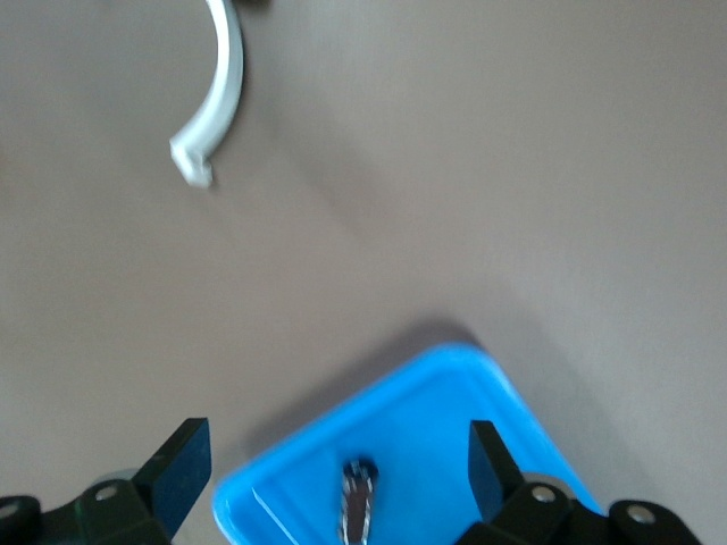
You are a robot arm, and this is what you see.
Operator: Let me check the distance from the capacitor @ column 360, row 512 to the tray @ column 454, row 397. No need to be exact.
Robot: 12 cm or so.
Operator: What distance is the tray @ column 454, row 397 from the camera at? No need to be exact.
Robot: The depth is 34 cm.
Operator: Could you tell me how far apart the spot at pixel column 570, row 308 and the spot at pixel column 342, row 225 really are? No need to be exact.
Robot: Approximately 18 cm.
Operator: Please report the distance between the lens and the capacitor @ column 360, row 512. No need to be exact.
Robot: About 35 cm from the camera.
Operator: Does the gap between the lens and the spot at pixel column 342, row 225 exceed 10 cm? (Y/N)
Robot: Y
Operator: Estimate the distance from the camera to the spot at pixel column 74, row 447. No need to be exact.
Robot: Approximately 40 cm.
